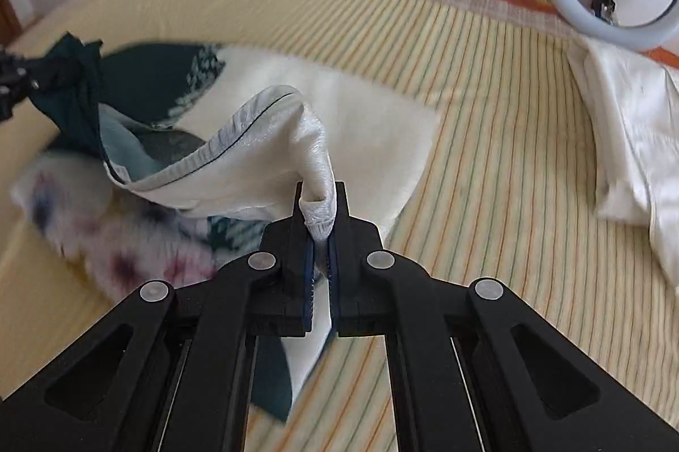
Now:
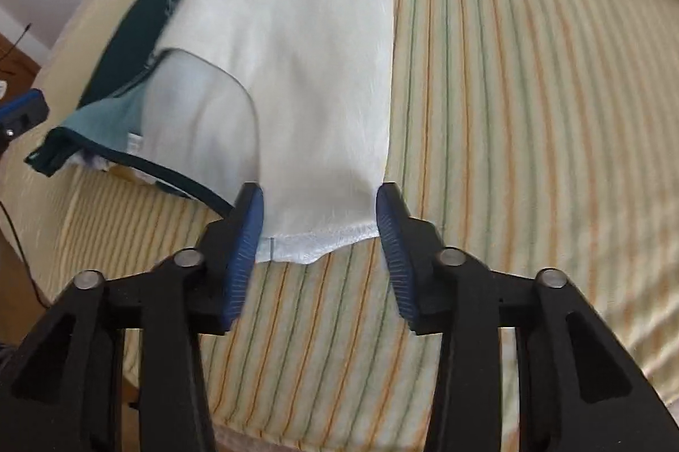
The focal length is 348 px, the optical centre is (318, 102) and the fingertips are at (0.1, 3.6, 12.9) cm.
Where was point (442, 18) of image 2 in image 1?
[450, 254]
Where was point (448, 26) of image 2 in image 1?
[453, 265]
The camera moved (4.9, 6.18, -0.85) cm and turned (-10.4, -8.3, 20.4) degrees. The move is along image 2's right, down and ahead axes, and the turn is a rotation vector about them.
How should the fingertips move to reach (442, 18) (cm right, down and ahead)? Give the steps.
In image 1: (450, 254)
Lens distortion: too large to triangulate
Depth ≈ 16.9 cm
Right of the camera ≈ 6.5 cm
Down from the camera ≈ -4.3 cm
Offset = (right, down, depth) − fingertips = (6.5, -4.3, 16.9) − (0.1, 3.6, 12.9) = (6.4, -7.9, 4.0) cm
Between the fingers? no
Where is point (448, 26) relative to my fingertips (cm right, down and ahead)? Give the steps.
In image 1: (453, 265)
Lens distortion: too large to triangulate
Depth ≈ 16.6 cm
Right of the camera ≈ 6.7 cm
Down from the camera ≈ -3.9 cm
Offset = (right, down, depth) − fingertips = (6.7, -3.9, 16.6) − (0.1, 3.6, 12.9) = (6.6, -7.5, 3.7) cm
Between the fingers? no
